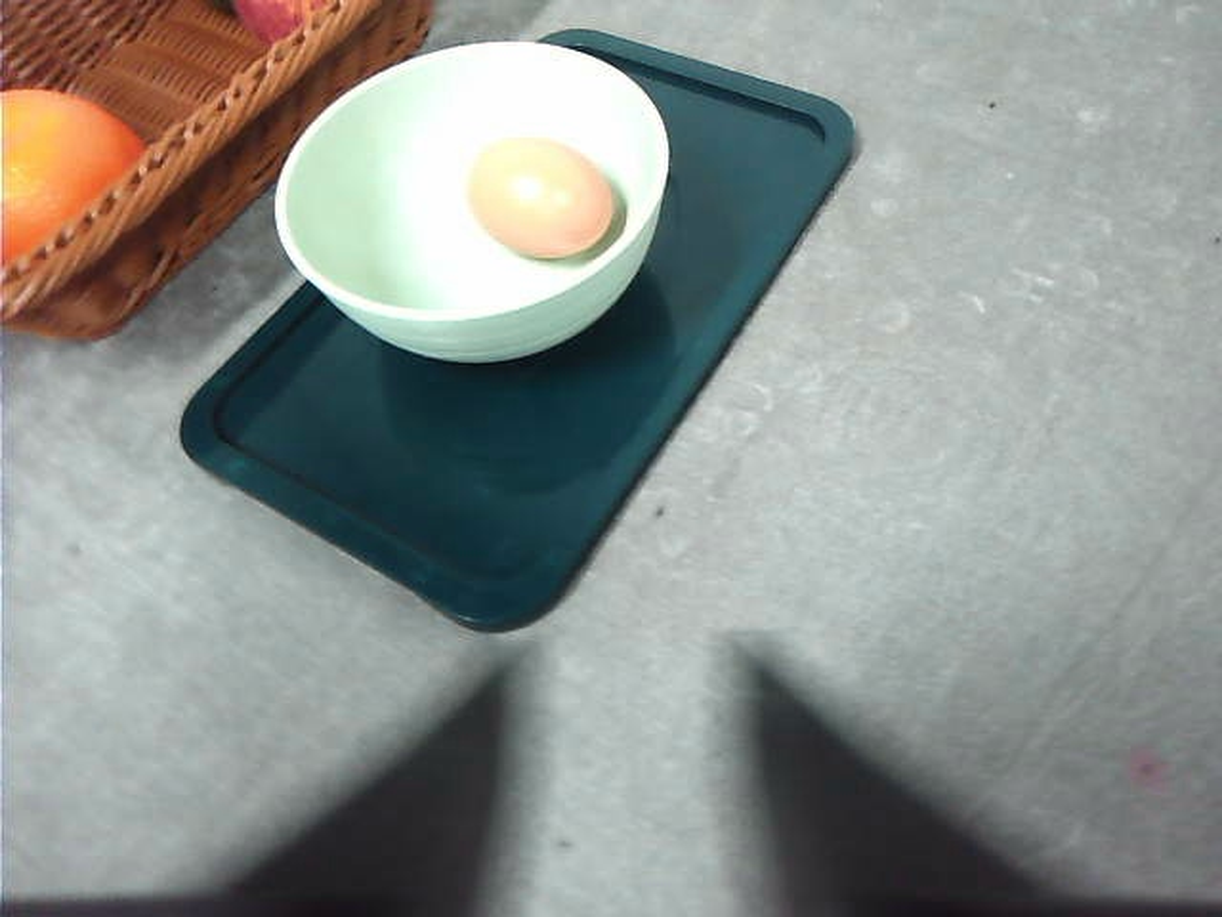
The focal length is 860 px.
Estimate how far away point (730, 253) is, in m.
0.342
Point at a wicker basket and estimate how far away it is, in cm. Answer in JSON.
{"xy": [218, 104], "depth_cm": 31.1}
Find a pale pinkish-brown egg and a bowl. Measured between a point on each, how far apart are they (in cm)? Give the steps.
Pale pinkish-brown egg: pixel (541, 199), depth ~ 32.2 cm
Bowl: pixel (375, 224), depth ~ 32.6 cm
Offset across the image ~ 6.4 cm
Depth offset = 32.6 - 32.2 = 0.4 cm
Straight-line distance = sqrt(offset across the image**2 + depth offset**2) = sqrt(6.4**2 + 0.4**2) = 6.4 cm
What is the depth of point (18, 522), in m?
0.312
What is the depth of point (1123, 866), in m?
0.228
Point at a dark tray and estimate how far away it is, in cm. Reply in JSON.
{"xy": [472, 482], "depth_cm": 30.0}
